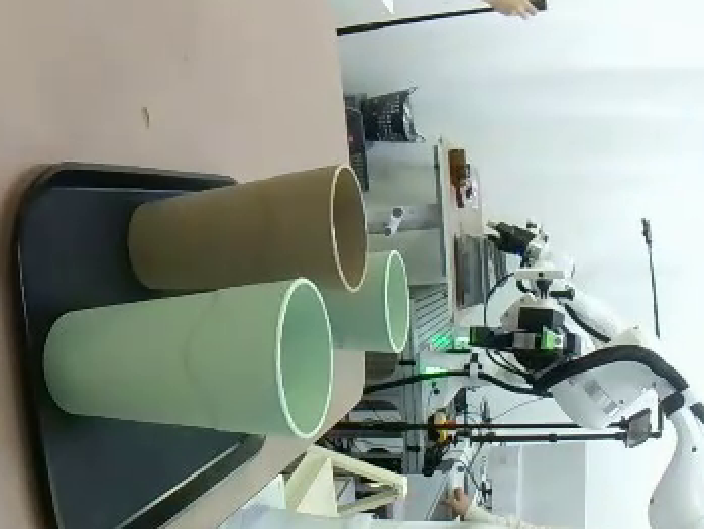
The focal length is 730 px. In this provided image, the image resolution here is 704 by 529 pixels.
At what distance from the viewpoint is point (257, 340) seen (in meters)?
0.355

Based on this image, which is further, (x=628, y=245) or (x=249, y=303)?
(x=628, y=245)

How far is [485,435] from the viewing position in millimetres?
2484

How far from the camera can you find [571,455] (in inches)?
96.55

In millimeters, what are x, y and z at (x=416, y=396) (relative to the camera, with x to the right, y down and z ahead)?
(218, 431, 2391)

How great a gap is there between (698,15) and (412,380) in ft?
6.165

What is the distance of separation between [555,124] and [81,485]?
2.880 meters

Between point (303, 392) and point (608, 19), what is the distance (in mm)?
2776

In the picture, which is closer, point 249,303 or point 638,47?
point 249,303

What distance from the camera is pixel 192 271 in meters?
0.497

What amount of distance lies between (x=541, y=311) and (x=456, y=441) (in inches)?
66.20

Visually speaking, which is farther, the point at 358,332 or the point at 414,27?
the point at 414,27

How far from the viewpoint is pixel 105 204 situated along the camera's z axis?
463mm

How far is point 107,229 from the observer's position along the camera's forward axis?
1.527 feet

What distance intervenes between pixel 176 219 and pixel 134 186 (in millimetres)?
39

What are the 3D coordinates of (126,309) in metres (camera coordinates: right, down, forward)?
(-0.126, 0.024, 0.395)

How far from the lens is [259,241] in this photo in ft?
1.573

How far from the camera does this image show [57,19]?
1.367 ft

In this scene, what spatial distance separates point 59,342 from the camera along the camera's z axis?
395 millimetres

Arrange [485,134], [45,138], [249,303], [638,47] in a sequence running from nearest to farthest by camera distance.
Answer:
[249,303] < [45,138] < [638,47] < [485,134]

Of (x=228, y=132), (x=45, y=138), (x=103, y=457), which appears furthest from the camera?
(x=228, y=132)

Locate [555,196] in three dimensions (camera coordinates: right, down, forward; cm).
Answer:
(89.4, -30.7, 313.2)

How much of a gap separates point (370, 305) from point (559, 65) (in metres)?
2.612
